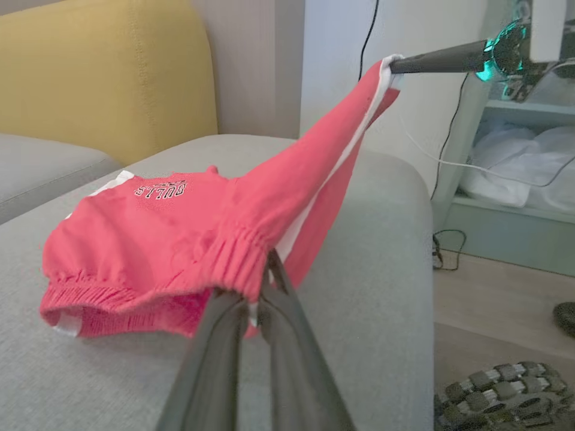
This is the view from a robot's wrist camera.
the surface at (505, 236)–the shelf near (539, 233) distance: 0.08 m
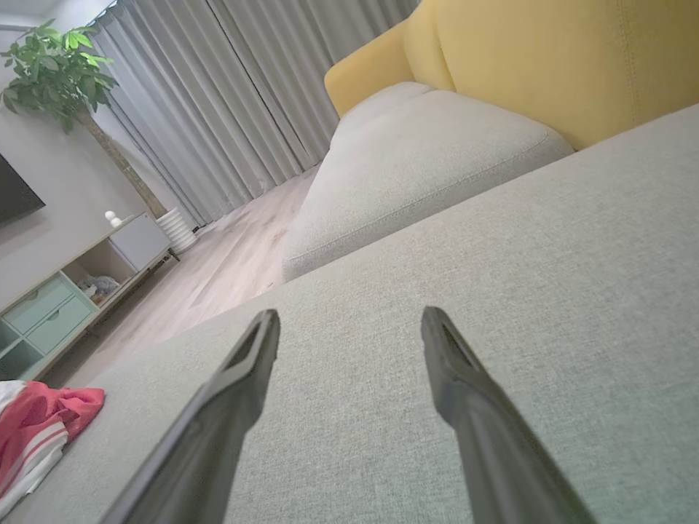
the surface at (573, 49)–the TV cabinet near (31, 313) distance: 2.51 m
